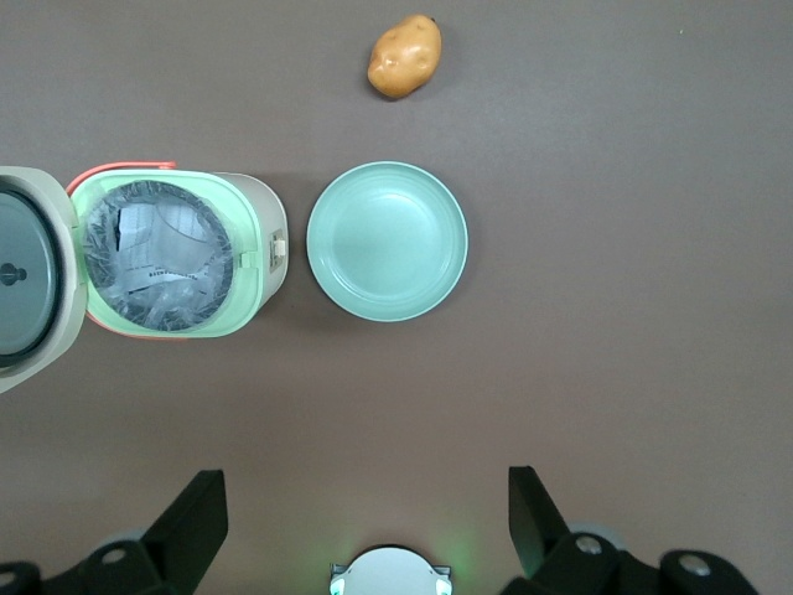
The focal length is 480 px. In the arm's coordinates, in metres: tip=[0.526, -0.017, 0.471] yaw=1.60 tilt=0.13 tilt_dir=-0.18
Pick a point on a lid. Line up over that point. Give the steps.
Lid: pixel (31, 273)
Spot straight below the gripper: (405, 246)
Gap right in the picture ≈ -0.302 m
Gap up in the picture ≈ 0.019 m (as if seen from straight overhead; perspective puts the point's pixel below the landing spot)
Picture right, in the arm's axes = (cos(yaw), sin(yaw)) = (cos(1.60), sin(1.60)) = (-0.029, 1.000)
Picture up, in the arm's axes = (-sin(yaw), cos(yaw)) = (-1.000, -0.029)
Move = gap right · picture right + gap up · picture up = -0.302 · (-0.029, 1.000) + 0.019 · (-1.000, -0.029) = (-0.010, -0.303) m
Target = tip + move = (0.526, -0.017) + (-0.010, -0.303) = (0.516, -0.320) m
Length of the move = √((-0.010)² + (-0.303)²) = 0.303 m
Lined up already (within 0.02 m)? 0.303 ≥ 0.02, so no
